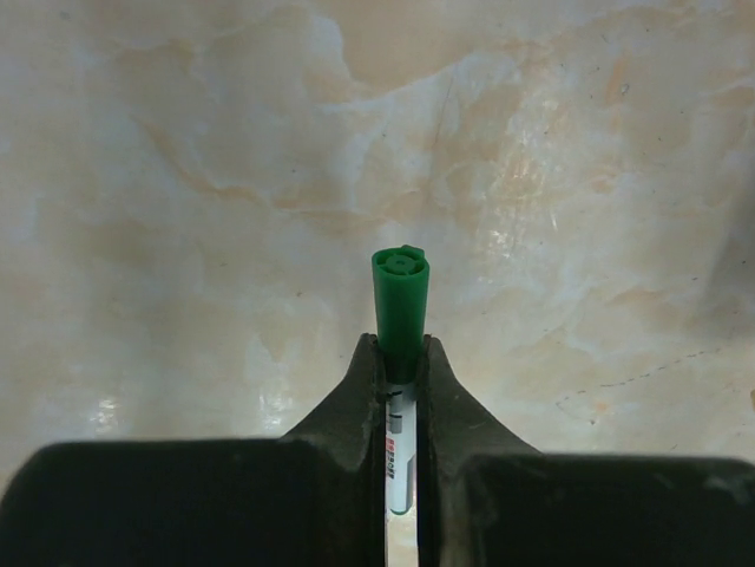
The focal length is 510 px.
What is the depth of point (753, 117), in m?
0.155
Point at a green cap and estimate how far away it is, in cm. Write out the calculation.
Position in the image: (401, 268)
Edges: (377, 316), (425, 313)
Size in pixels = √((425 - 377)² + (316 - 313)²) = 48 px
Actual size ≈ 1.2 cm
Distance from the camera = focal length · actual size / size in pixels = 510 · 1.2 / 48 = 12.8 cm
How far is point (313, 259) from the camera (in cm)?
15.9
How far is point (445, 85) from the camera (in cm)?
13.9
